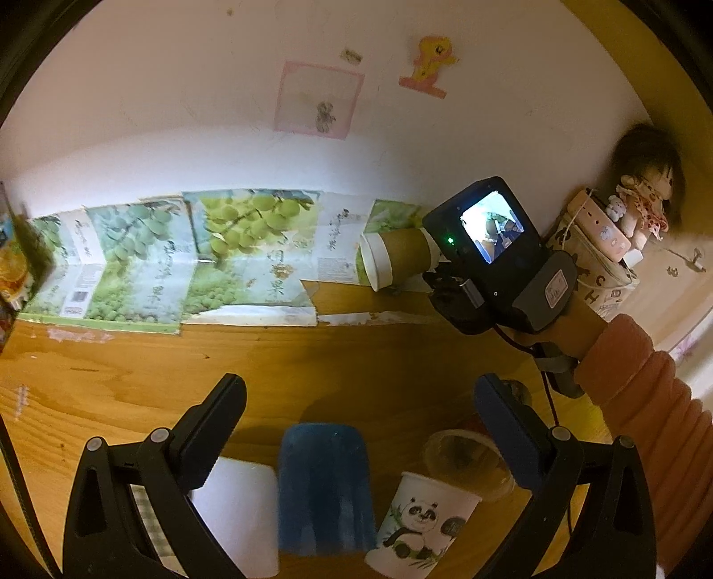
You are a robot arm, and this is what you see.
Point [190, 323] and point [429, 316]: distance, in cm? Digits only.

28.9

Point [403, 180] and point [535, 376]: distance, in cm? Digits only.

31.9

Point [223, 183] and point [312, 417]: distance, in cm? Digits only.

25.0

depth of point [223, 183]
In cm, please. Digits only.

24.3

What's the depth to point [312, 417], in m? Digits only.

0.232

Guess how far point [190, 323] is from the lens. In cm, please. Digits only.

25.6

